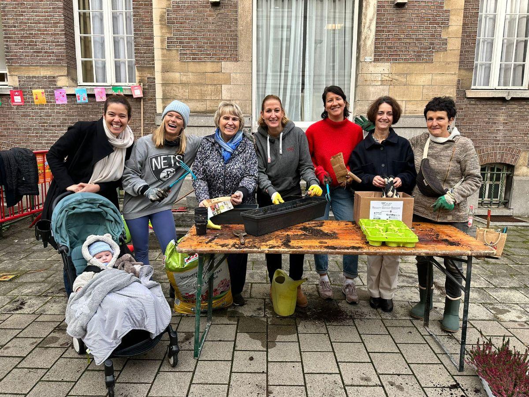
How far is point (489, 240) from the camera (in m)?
2.973
